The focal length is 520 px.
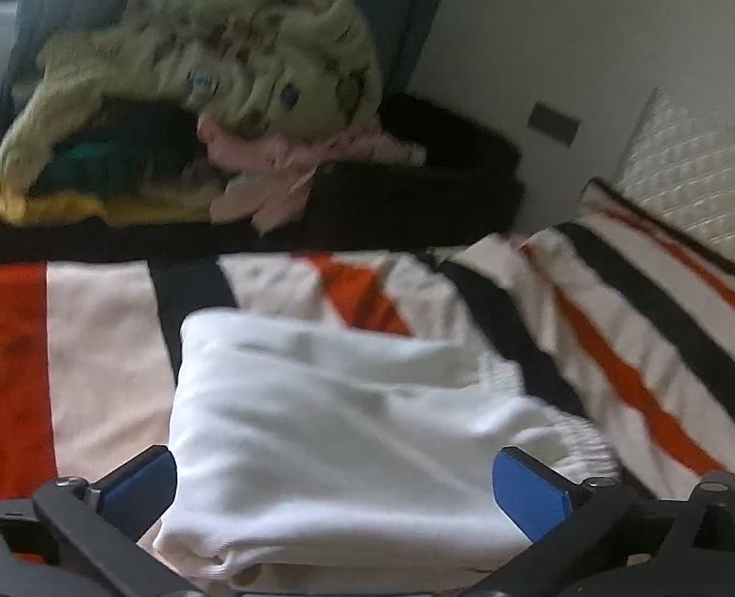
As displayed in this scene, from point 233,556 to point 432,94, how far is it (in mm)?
1880

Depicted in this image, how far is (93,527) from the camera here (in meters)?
0.07

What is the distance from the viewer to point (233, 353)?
0.41 metres

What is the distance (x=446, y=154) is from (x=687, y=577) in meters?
1.70

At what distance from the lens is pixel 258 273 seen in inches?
23.56

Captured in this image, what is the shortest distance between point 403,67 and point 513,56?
486 millimetres

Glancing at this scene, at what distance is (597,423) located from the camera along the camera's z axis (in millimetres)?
594

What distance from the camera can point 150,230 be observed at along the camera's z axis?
3.404 ft

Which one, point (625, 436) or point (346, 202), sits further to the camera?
point (346, 202)

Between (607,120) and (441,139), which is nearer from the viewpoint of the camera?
(607,120)

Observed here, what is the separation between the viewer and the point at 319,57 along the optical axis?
46.33 inches

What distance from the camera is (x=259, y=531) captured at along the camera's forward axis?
0.28m

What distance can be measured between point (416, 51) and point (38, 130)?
143.0cm

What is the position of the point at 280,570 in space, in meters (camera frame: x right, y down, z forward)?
(-0.053, 0.169, 0.290)

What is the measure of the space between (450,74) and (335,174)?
0.94m

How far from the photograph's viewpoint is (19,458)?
319mm

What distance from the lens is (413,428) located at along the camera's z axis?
408mm

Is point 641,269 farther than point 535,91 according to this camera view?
No

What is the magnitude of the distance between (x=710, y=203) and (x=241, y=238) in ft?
3.63

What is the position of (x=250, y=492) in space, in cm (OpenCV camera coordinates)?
(-7.4, 12.3, 30.9)

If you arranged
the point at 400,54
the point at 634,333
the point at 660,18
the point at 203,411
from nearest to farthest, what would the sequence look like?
the point at 203,411, the point at 634,333, the point at 660,18, the point at 400,54

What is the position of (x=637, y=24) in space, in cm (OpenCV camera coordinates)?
(76.9, -78.3, 118.0)

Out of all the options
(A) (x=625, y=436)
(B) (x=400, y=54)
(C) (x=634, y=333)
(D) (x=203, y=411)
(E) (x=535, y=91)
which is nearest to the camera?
(D) (x=203, y=411)
